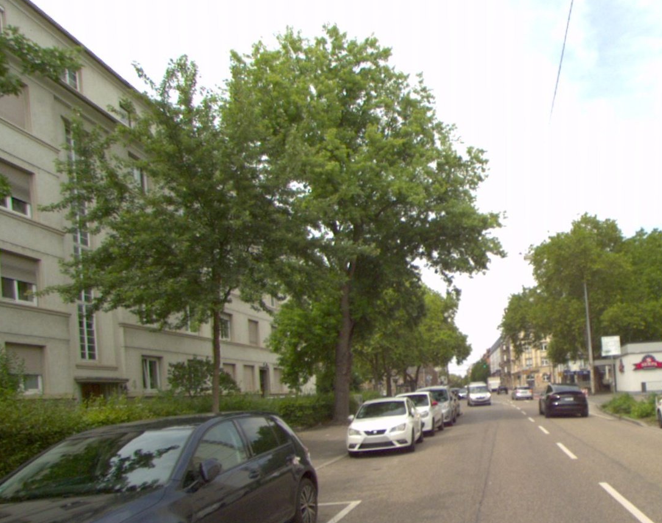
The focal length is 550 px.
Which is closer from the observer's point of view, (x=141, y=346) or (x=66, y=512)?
(x=66, y=512)

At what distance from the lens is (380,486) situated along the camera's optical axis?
941 centimetres

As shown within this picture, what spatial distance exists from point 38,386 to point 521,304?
159 ft

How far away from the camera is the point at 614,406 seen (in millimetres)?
21927

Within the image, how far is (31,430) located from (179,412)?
4721 millimetres

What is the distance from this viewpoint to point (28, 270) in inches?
908

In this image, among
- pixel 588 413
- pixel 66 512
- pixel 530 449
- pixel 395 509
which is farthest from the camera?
pixel 588 413

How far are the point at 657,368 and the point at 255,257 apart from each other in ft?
125

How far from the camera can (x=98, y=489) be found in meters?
5.68

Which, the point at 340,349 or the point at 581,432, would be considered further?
the point at 340,349

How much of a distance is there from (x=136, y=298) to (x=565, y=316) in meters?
44.4

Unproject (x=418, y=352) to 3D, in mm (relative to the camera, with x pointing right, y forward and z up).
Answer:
(11397, 72822, -11421)

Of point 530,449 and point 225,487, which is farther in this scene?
point 530,449

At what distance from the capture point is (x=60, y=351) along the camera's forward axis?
76.5 feet

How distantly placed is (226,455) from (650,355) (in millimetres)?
44050

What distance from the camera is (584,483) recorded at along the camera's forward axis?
706 centimetres

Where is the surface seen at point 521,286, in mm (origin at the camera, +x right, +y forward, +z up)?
(22169, 63290, -2231)

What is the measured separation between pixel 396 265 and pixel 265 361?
58.0 feet

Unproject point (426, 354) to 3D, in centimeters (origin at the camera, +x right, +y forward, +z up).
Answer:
(1335, 7746, -1251)

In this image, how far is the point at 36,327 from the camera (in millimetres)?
22520

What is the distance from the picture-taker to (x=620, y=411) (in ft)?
65.1

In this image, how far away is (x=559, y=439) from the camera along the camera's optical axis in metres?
12.8

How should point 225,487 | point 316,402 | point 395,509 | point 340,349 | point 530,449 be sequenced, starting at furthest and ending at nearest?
1. point 340,349
2. point 316,402
3. point 530,449
4. point 395,509
5. point 225,487
